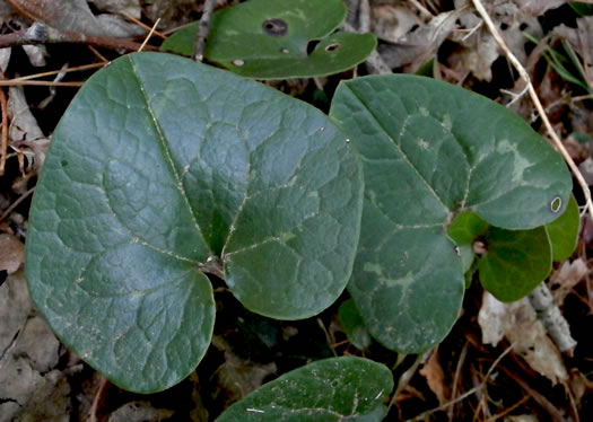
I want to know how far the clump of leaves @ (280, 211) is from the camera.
19.9 centimetres
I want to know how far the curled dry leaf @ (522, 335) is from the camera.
25.6 centimetres
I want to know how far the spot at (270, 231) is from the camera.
20.0 centimetres
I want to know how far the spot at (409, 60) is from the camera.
26.6 centimetres
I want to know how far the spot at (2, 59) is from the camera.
23.1 centimetres
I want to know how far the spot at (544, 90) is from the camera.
28.5 centimetres
